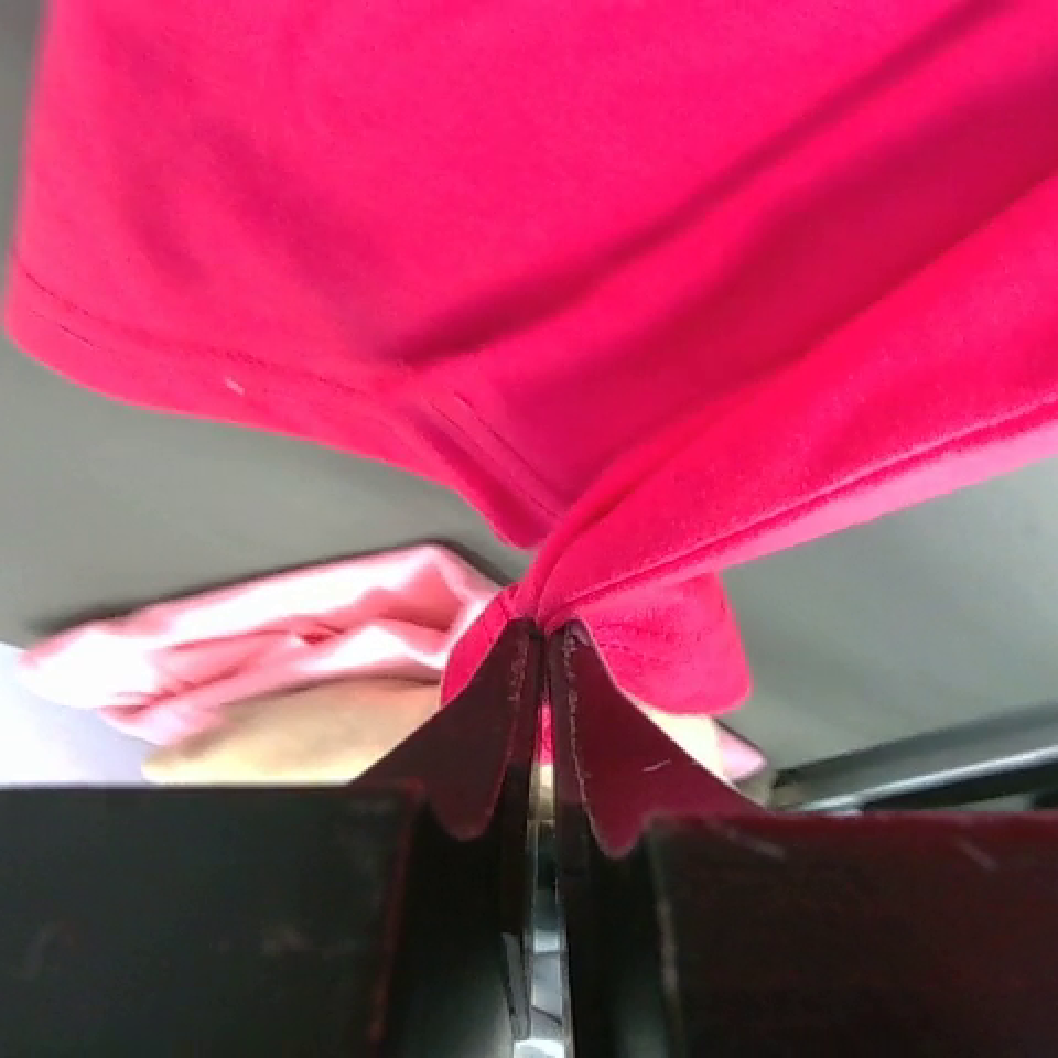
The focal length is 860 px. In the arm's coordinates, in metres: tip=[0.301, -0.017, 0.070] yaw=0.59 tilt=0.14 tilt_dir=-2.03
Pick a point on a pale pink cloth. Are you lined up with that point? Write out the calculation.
Pale pink cloth: pixel (164, 666)
Going straight down, the gripper lands at: (560, 536)
Gap right in the image ~ -0.138 m
Gap up in the image ~ -0.127 m
Image right, in the arm's axes = (cos(yaw), sin(yaw)) = (cos(0.59), sin(0.59)) = (0.831, 0.556)
Image up, in the arm's axes = (-sin(yaw), cos(yaw)) = (-0.556, 0.831)
Move = gap right * image right + gap up * image up = -0.138 * (0.831, 0.556) + (-0.127) * (-0.556, 0.831) = (-0.044, -0.182) m
Target = tip + move = (0.301, -0.017) + (-0.044, -0.182) = (0.257, -0.199) m
Length of the move = sqrt((-0.044)**2 + (-0.182)**2) = 0.187 m
Lined up (within 0.02 m)? 0.187 >= 0.02, so no
